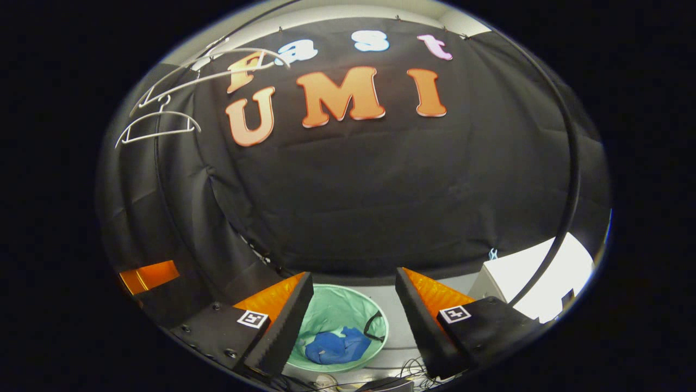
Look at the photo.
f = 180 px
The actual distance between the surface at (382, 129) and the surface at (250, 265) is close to 1.30 metres.
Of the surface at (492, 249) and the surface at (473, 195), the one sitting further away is the surface at (492, 249).
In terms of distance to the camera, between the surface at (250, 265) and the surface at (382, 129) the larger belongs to the surface at (250, 265).
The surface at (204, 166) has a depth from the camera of 0.80 metres.
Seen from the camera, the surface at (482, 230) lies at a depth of 0.90 metres.
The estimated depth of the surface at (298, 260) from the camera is 1.03 metres.
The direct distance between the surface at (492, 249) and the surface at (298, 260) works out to 1.44 metres.
